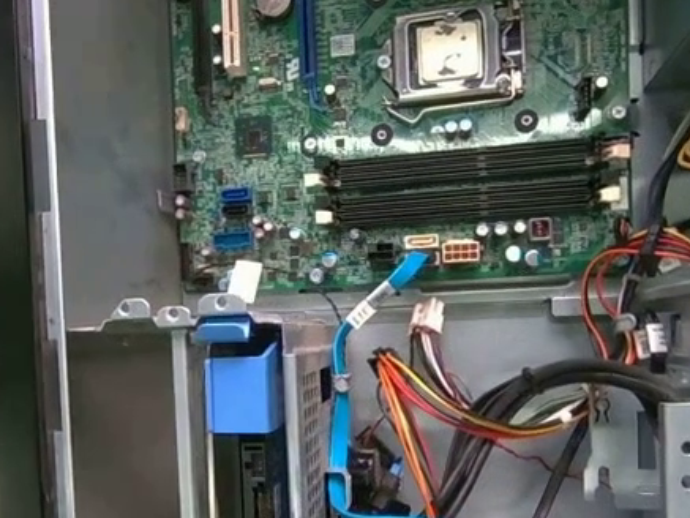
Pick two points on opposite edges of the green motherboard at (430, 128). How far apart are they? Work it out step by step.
Actual size ≈ 24.5 cm
Edge pixels: (176, 128), (629, 128)
Size in pixels = 629 - 176 = 453 px
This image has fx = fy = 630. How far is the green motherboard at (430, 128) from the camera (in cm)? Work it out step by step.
Distance from the camera = focal length × actual size / size in pixels = 630 × 24.5 / 453 = 34.1 cm
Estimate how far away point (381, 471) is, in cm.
34.3
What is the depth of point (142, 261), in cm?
33.3
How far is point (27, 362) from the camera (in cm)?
21.5
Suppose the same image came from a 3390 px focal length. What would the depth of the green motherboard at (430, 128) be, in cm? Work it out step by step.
Distance from the camera = focal length × actual size / size in pixels = 3390 × 24.5 / 453 = 183.3 cm
